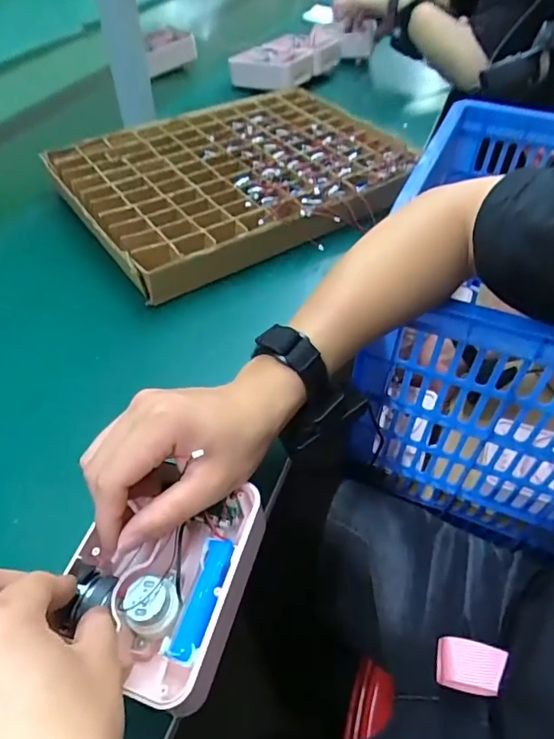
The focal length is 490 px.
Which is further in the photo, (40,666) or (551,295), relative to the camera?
(551,295)

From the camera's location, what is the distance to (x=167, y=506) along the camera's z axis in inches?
11.06

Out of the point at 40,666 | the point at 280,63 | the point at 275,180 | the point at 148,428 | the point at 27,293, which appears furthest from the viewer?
the point at 280,63

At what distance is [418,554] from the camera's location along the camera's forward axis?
49.3 cm

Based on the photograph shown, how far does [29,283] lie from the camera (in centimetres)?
54.0

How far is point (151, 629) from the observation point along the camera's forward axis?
27.9cm

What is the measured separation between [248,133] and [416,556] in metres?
0.575

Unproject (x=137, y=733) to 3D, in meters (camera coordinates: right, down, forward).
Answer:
(-0.076, 0.199, 0.267)

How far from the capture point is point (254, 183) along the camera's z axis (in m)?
0.581

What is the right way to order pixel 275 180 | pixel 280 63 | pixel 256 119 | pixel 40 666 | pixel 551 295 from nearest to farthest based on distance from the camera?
pixel 40 666 < pixel 551 295 < pixel 275 180 < pixel 256 119 < pixel 280 63

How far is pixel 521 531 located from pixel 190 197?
57.4 centimetres

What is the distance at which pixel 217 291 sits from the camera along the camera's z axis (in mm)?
521

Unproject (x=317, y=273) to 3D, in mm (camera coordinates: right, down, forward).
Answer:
(47, -111, 562)

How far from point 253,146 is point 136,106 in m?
0.364

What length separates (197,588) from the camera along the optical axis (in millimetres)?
286

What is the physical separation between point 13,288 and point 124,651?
0.416 metres

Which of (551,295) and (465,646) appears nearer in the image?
(551,295)

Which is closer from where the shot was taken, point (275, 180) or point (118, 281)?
point (118, 281)

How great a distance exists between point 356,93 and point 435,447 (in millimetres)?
688

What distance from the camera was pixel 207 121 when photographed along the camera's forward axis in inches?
27.51

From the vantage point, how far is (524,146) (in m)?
0.715

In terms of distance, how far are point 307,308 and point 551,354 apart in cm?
21.4

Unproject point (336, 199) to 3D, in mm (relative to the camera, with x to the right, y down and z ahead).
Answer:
(69, -198, 569)
